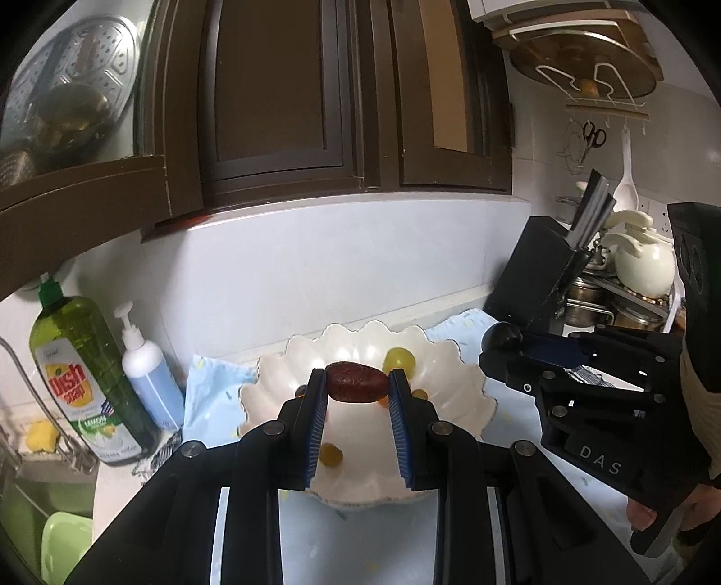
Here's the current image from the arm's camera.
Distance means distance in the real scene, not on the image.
Measure the straight-line distance from pixel 419,524 to pixel 285,434.
0.224 m.
Find which of pixel 250,386 and pixel 530,210 lies farther from the camera.
Pixel 530,210.
Is pixel 366,517 further back in the scene than pixel 251,240? (yes/no)
No.
Please compute the straight-line distance between pixel 251,240 and pixel 415,141.
0.341 m.
What distance separates pixel 415,141 from the camera?
0.433 m.
